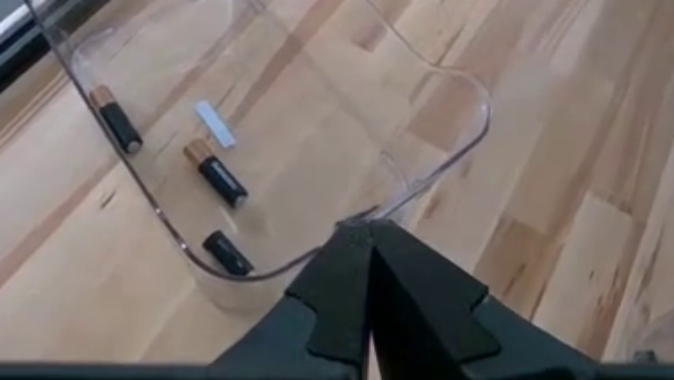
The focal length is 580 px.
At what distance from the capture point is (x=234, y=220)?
358 mm

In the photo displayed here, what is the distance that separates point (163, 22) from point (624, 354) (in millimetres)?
377

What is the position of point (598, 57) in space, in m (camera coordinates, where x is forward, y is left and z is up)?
(0.457, -0.208, 0.105)

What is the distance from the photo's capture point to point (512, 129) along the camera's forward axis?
41.6cm

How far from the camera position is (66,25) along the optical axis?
0.398 m

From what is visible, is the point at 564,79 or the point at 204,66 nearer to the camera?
the point at 204,66

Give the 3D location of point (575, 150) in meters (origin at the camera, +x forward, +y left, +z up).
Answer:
(0.414, -0.169, 0.028)

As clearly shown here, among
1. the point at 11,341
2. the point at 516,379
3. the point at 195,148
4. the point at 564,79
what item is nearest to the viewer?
the point at 516,379

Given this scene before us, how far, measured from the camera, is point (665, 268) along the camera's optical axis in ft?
1.254

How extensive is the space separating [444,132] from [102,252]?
0.777 feet

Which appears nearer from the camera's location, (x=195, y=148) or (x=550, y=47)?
(x=195, y=148)

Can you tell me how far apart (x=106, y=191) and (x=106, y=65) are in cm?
9.9

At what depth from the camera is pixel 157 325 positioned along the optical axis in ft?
1.067

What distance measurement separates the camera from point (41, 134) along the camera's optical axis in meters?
0.363

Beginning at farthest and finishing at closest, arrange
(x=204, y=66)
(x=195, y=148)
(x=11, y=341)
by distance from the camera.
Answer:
(x=204, y=66) → (x=195, y=148) → (x=11, y=341)

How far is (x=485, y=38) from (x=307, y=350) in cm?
43.0

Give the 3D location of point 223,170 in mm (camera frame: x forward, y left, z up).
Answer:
(360, 71, 13)

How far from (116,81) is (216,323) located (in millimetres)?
182

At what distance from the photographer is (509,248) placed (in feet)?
1.226

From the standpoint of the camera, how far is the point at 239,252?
1.130ft

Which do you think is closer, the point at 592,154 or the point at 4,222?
the point at 4,222

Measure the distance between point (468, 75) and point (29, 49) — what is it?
31.2 centimetres

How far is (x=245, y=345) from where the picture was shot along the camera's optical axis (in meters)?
0.062
